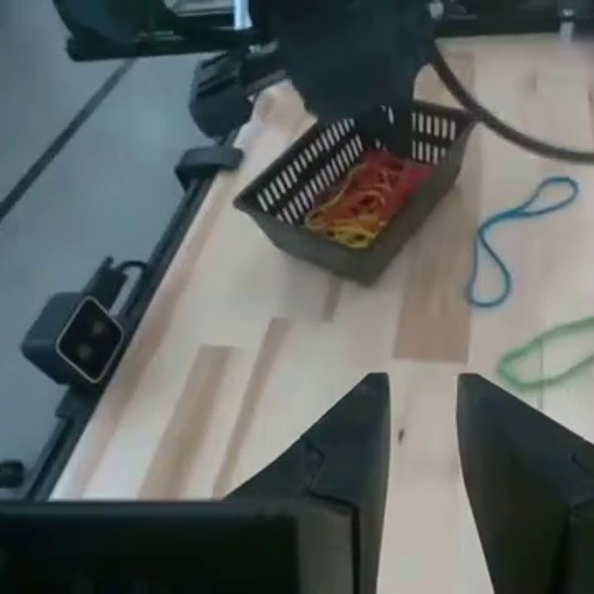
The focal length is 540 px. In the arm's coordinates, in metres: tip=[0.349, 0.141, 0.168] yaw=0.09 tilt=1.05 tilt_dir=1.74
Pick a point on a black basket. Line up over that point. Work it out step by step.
Black basket: pixel (302, 174)
Spot straight below the gripper: (445, 585)
Gap right in the picture ≈ -0.086 m
Gap up in the picture ≈ 0.273 m
Picture right, in the arm's axes = (cos(yaw), sin(yaw)) = (cos(0.09), sin(0.09)) = (0.996, 0.090)
Picture up, in the arm's axes = (-sin(yaw), cos(yaw)) = (-0.090, 0.996)
Move = gap right × picture right + gap up × picture up = -0.086 × (0.996, 0.090) + 0.273 × (-0.090, 0.996) = (-0.110, 0.264) m
Target = tip + move = (0.349, 0.141) + (-0.110, 0.264) = (0.239, 0.405) m
Length of the move = √((-0.110)² + 0.264²) = 0.286 m
Lined up before the move (within 0.02 m)? 0.286 ≥ 0.02, so no
